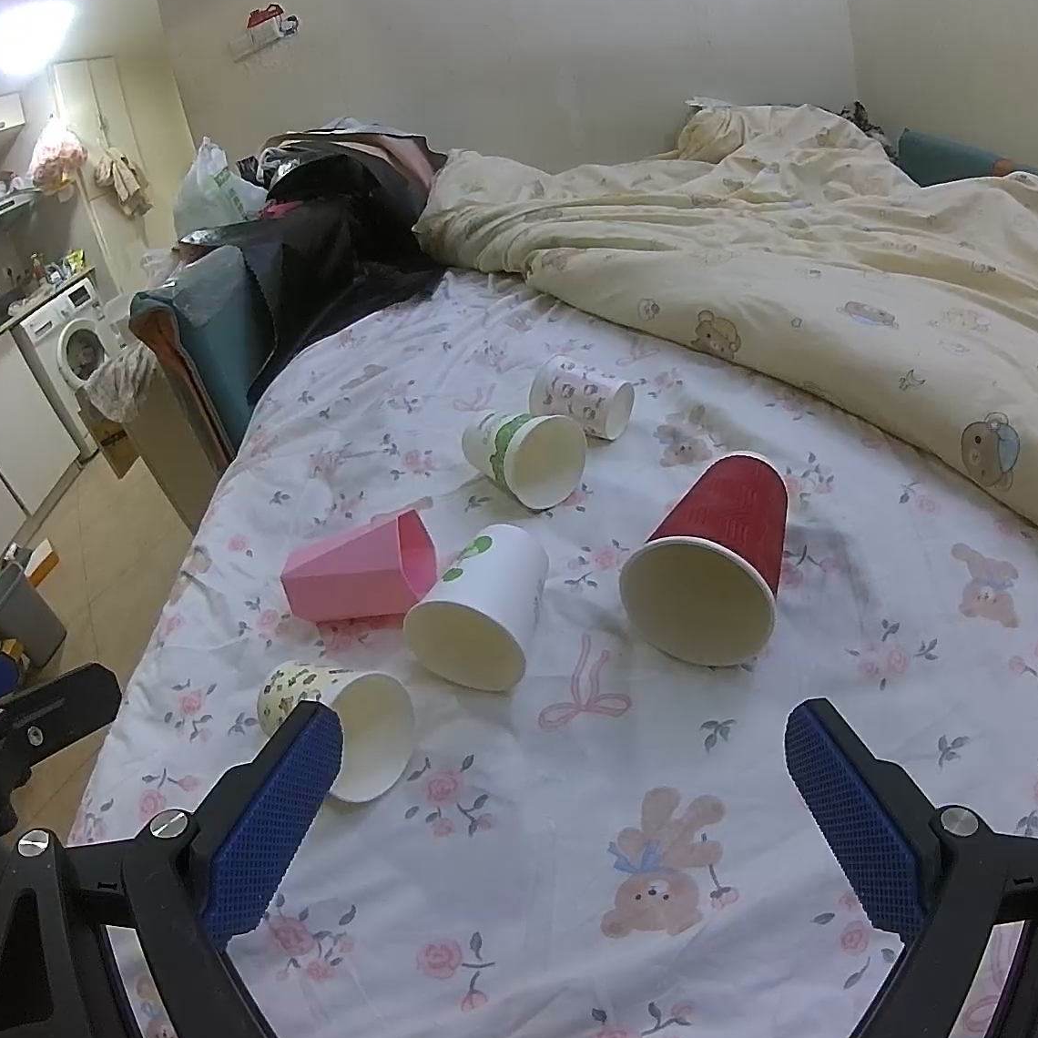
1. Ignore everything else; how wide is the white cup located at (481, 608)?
6.1 cm or so.
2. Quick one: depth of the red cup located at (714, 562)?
It's 26.3 cm away.
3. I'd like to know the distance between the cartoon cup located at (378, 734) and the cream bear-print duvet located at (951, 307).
About 63.2 cm, straight-line.
